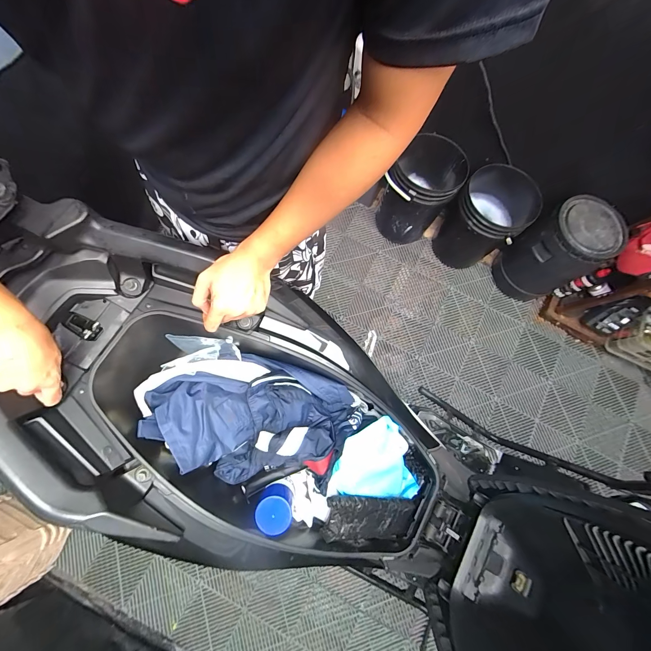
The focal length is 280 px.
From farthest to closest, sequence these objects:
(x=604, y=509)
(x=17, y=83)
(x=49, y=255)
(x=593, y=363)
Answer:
(x=593, y=363) > (x=17, y=83) > (x=49, y=255) > (x=604, y=509)

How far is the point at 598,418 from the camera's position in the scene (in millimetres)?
1291

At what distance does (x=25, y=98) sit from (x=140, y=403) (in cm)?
91.2

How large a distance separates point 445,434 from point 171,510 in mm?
834

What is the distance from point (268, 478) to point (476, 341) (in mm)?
1191

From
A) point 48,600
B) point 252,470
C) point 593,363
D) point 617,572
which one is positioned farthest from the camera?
point 593,363

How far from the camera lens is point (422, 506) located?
2.030ft

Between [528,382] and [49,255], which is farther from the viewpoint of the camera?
[528,382]

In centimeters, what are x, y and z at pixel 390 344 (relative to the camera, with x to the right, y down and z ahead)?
(31.3, 9.0, 137.0)

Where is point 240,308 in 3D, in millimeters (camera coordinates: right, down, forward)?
(-123, -25, 412)

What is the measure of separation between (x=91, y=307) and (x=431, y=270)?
54.54 inches

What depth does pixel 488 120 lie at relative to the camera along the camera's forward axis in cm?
109.2

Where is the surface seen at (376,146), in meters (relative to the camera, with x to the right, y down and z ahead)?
(0.050, -0.177, 0.282)

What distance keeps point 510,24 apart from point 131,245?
1.586ft

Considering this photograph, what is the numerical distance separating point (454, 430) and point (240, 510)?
0.75m

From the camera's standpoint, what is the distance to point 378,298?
1415 mm

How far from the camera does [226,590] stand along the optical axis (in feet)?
3.60

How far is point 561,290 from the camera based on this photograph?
135.4cm

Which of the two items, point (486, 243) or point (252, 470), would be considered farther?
point (486, 243)

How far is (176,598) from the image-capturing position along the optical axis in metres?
1.08

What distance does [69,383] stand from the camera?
43.7 centimetres

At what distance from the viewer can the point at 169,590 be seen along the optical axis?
3.576 feet

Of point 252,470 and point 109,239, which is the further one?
point 252,470
